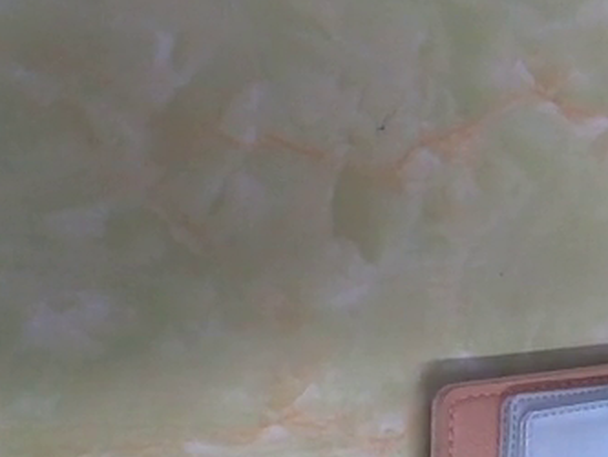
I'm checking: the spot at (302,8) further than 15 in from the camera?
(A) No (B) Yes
A
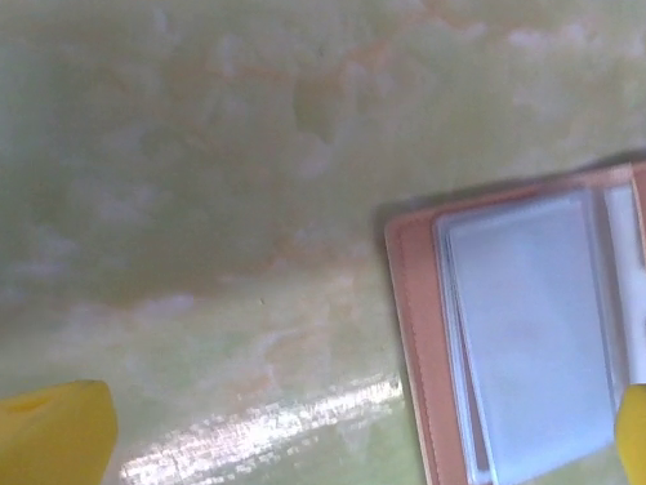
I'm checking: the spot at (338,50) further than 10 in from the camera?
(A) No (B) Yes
A
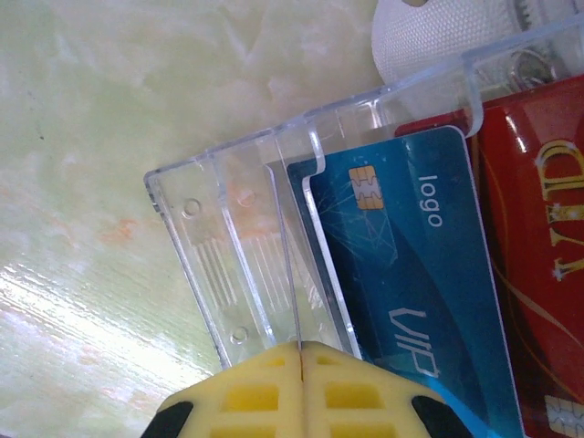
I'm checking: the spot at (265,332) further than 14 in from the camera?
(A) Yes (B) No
B
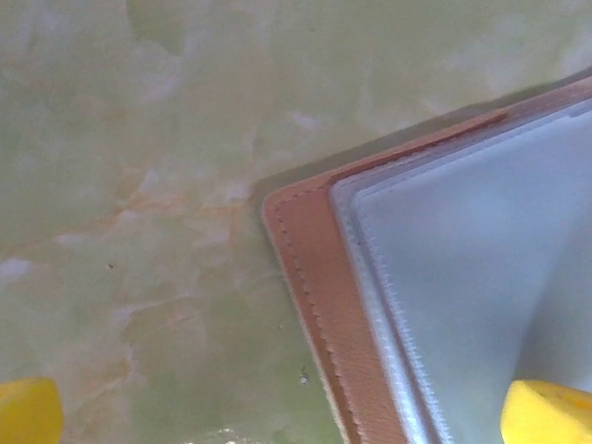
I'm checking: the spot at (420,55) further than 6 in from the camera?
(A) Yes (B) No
B
